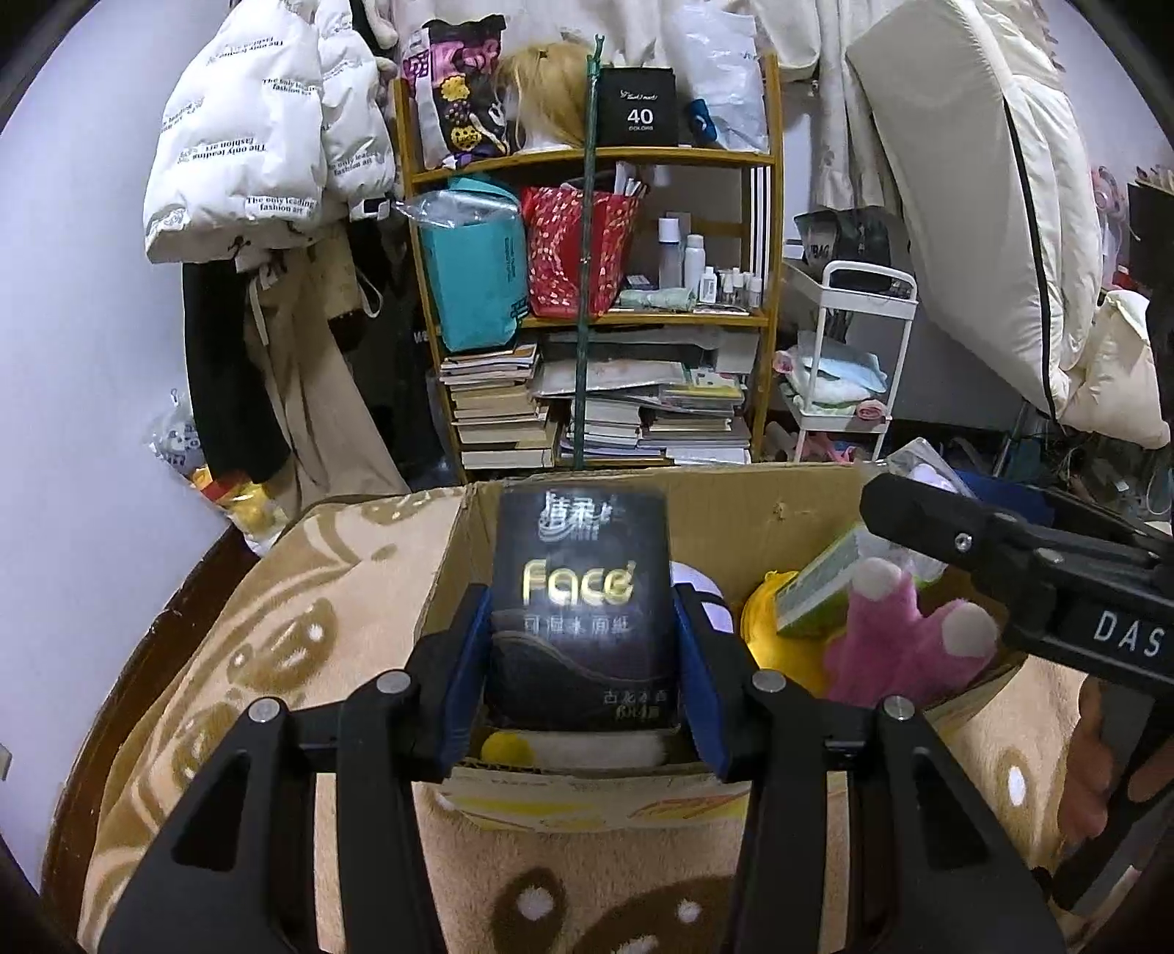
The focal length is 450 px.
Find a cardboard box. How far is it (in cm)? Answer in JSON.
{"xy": [739, 525], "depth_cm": 23.7}
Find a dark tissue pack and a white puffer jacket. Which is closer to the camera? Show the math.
Dark tissue pack: at (585, 624), depth ≈ 10.3 cm
White puffer jacket: at (258, 164), depth ≈ 37.3 cm
Compare the depths: 10.3 < 37.3
Closer: dark tissue pack
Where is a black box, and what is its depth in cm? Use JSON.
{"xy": [637, 100], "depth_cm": 58.4}
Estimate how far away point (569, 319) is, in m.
0.811
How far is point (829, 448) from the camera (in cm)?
104.2
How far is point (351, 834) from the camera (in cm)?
4.1
